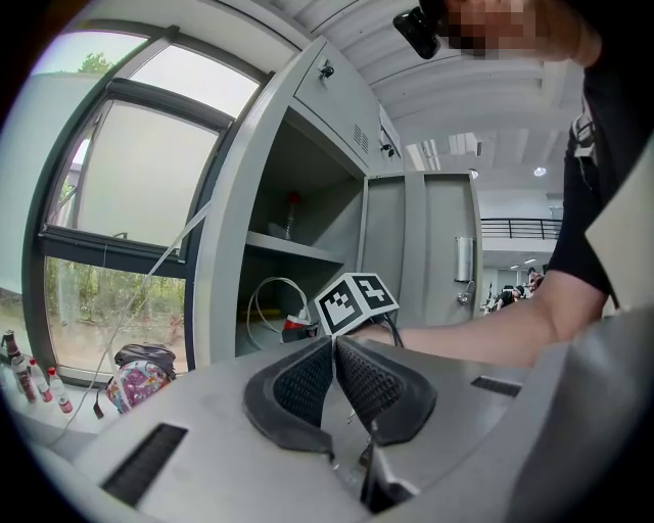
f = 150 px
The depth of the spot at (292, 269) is 532mm.
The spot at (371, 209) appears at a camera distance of 357mm.
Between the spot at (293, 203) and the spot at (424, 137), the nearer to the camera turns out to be the spot at (293, 203).
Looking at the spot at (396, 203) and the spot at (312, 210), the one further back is the spot at (312, 210).
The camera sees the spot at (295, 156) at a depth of 318mm.
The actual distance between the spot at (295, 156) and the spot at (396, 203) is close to 259mm.
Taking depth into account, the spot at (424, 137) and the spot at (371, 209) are 1744mm apart.
